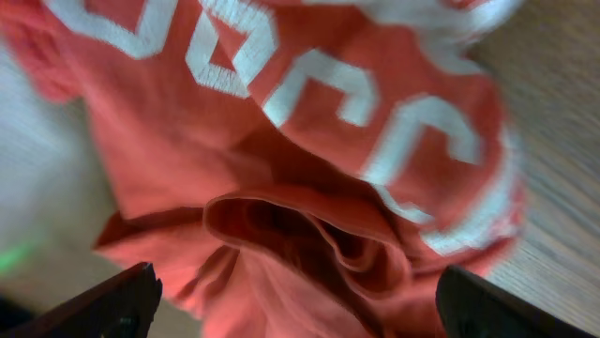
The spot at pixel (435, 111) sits 86mm from the camera.
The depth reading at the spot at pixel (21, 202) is 202mm.
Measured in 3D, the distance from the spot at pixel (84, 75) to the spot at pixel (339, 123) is 83mm.
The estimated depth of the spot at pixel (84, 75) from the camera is 97mm.
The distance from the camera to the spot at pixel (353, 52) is 85mm.
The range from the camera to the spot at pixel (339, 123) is 89mm.
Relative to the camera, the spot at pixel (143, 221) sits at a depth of 152mm.
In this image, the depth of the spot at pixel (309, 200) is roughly 114mm.
